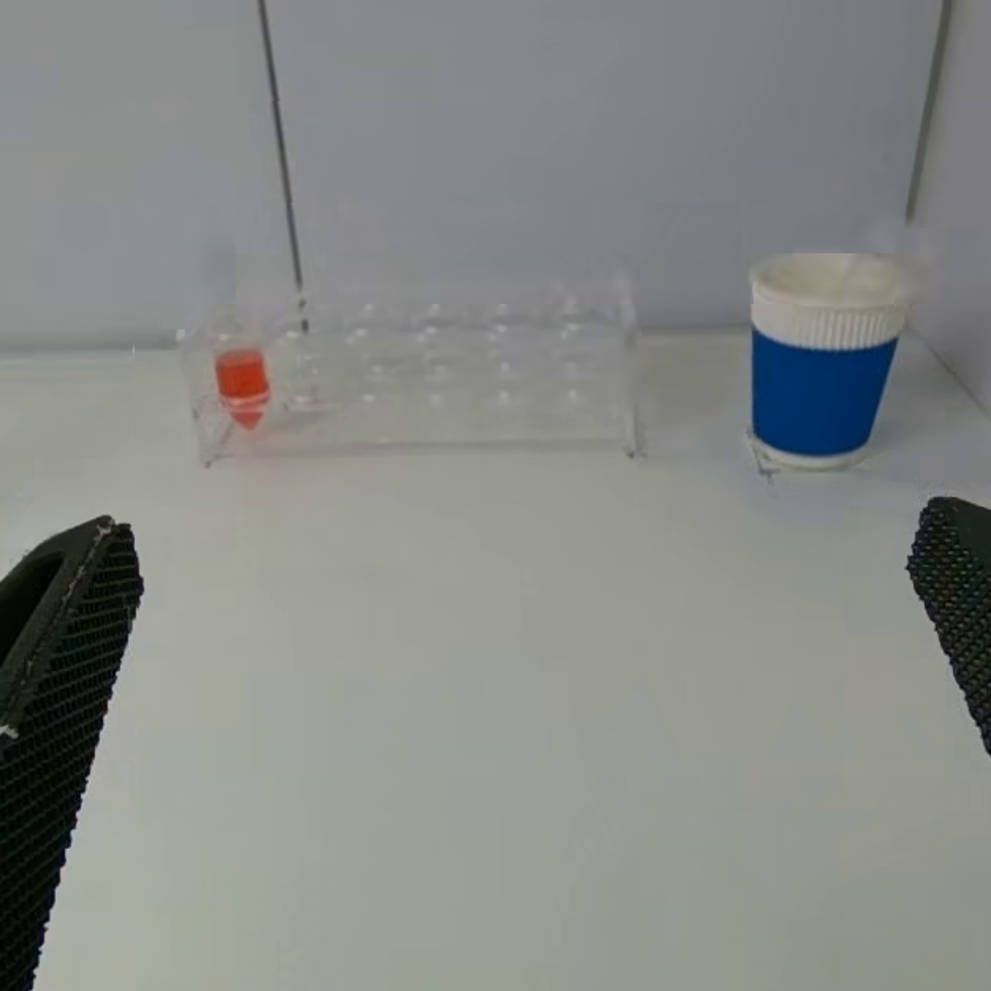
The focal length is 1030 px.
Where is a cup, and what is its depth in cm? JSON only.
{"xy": [828, 306], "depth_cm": 46.5}
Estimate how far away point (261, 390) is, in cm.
55.3
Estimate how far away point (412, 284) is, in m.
0.70
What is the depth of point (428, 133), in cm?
63.9
